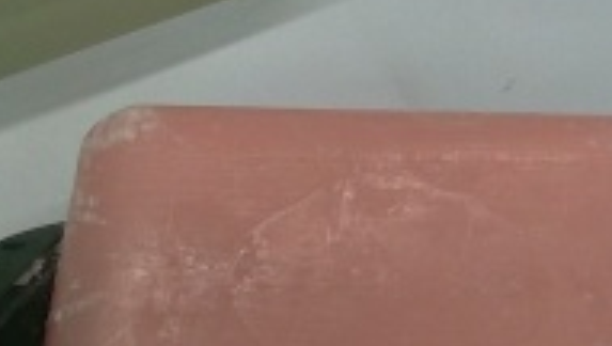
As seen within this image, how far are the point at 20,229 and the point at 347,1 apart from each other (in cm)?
7.7

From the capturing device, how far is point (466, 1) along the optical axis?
14.5 centimetres

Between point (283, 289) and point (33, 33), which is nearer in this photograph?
point (283, 289)

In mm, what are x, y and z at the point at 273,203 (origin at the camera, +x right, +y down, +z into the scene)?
(-3, 3, 73)

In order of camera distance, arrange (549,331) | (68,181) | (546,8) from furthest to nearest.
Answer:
(546,8)
(68,181)
(549,331)

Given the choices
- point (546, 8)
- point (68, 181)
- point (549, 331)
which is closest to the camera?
point (549, 331)

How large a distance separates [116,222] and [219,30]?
7.7 cm

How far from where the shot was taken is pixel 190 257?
0.070m

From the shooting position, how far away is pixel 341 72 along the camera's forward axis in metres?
0.136

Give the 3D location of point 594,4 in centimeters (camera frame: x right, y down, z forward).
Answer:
(5.9, -3.4, 14.5)

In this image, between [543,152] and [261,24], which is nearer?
[543,152]

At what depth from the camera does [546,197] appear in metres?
0.076

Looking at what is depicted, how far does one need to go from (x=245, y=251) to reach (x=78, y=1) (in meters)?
0.079

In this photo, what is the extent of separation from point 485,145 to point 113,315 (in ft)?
0.145

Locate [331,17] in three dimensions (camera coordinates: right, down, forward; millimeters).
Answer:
(5, -31, 142)

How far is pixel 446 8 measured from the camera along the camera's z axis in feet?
0.472

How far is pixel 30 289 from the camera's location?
0.246ft

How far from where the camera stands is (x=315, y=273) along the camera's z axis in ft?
0.228

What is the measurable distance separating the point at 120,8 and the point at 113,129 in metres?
0.064

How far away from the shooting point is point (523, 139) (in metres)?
0.080

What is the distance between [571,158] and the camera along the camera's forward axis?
0.079 metres

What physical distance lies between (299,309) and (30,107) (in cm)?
8.6
